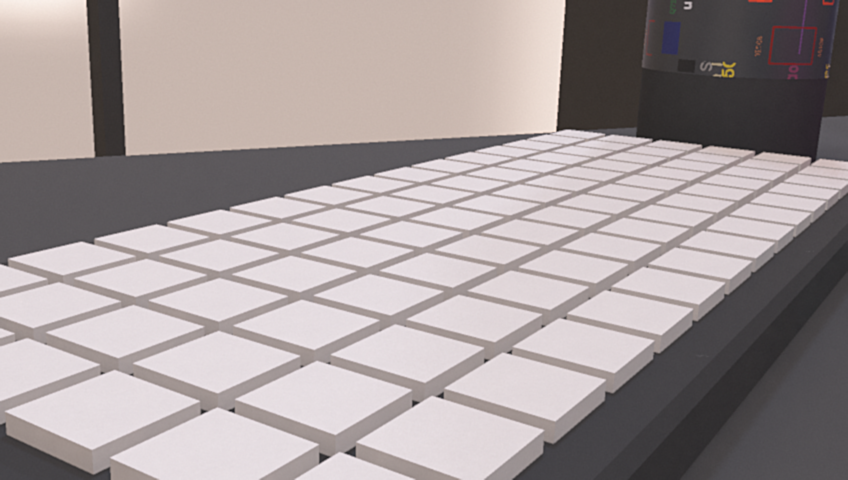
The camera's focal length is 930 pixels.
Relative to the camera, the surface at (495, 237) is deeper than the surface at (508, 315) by 0.051 meters.
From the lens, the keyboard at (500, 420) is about 0.113 meters away.
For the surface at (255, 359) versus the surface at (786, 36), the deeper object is the surface at (786, 36).
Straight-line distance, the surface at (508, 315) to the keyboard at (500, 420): 0.039 meters.
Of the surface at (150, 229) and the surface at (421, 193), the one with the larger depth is the surface at (421, 193).
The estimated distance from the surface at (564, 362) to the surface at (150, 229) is 0.102 meters.
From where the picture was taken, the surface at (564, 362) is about 0.133 meters away.
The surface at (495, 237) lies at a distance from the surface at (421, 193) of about 0.044 meters.
